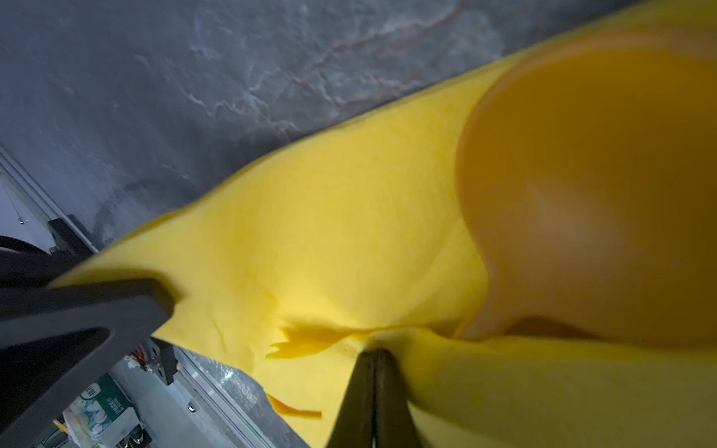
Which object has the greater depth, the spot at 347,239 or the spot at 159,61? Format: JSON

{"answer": "spot at 159,61"}

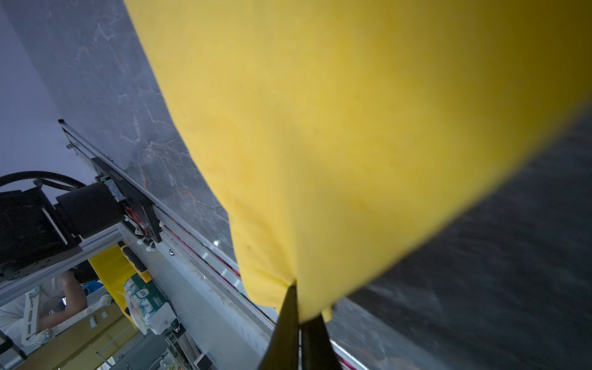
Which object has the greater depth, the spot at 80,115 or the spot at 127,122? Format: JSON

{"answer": "spot at 80,115"}

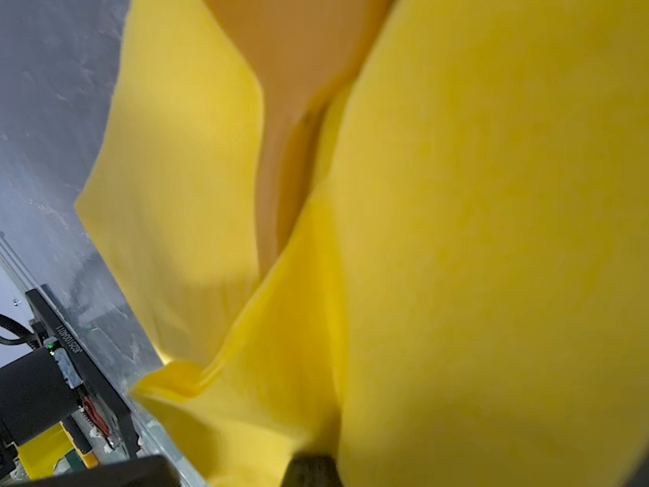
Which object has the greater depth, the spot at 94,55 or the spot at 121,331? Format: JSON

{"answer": "spot at 121,331"}

